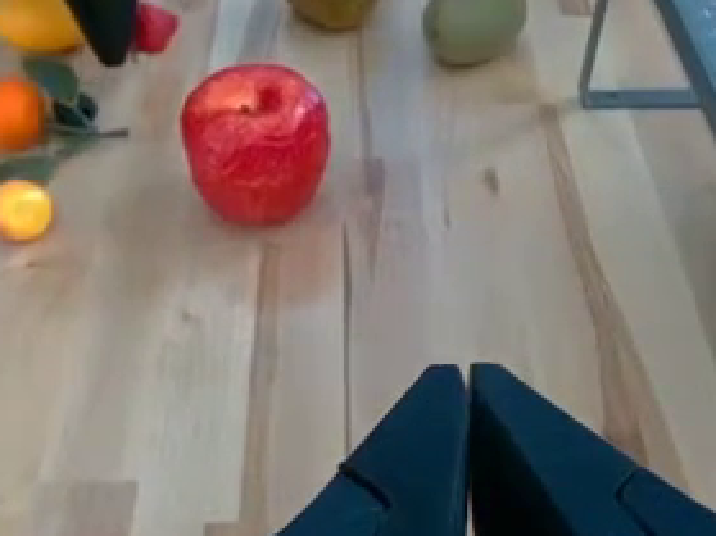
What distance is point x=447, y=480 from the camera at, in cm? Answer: Somewhere near 7.2 centimetres.
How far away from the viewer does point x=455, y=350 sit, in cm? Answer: Roughly 39.4 centimetres from the viewpoint.
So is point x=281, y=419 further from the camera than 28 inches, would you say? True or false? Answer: false
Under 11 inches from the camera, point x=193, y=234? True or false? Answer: false
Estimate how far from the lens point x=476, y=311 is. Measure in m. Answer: Somewhere near 0.409 metres.
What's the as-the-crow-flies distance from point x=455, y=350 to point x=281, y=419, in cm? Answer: They're about 8.8 centimetres apart.
